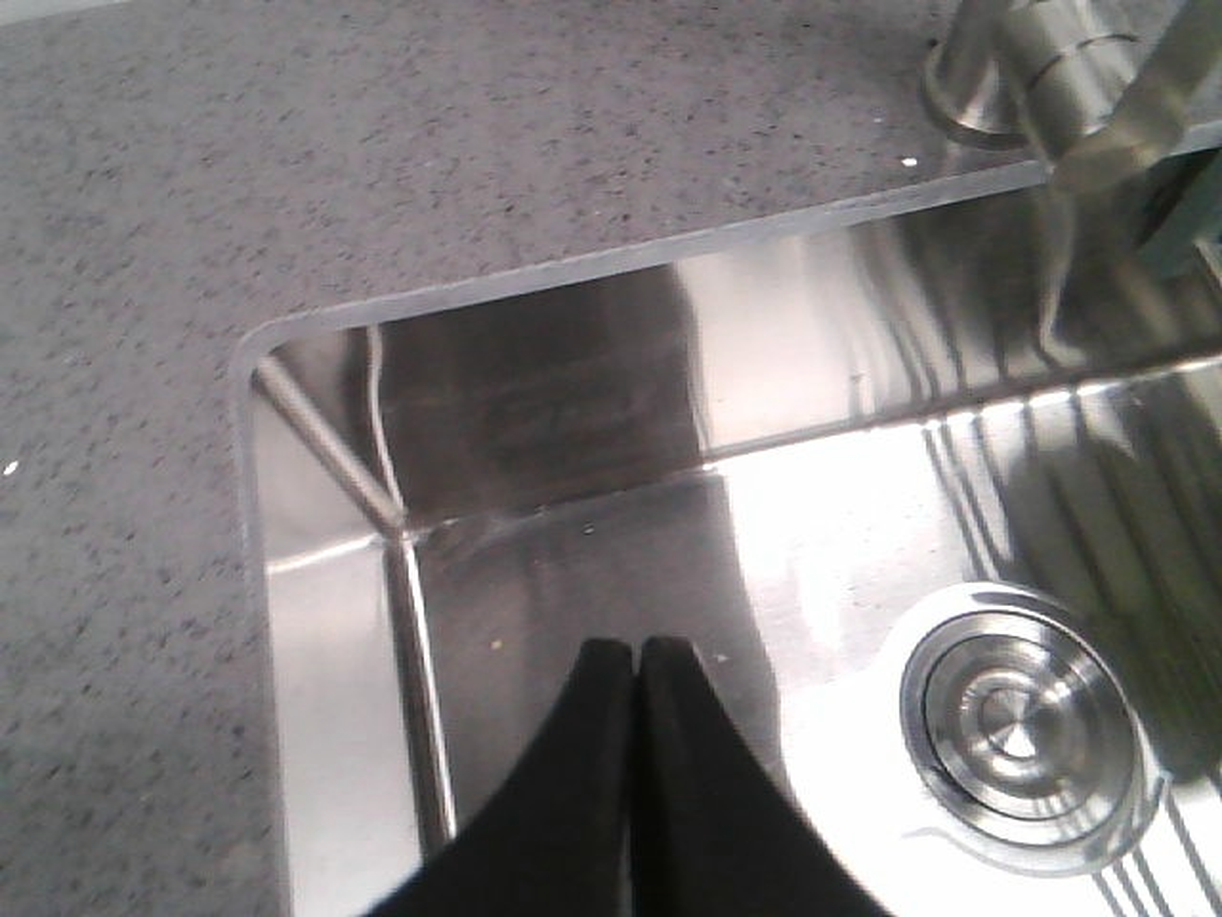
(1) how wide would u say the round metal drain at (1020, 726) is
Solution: ~10.7 centimeters
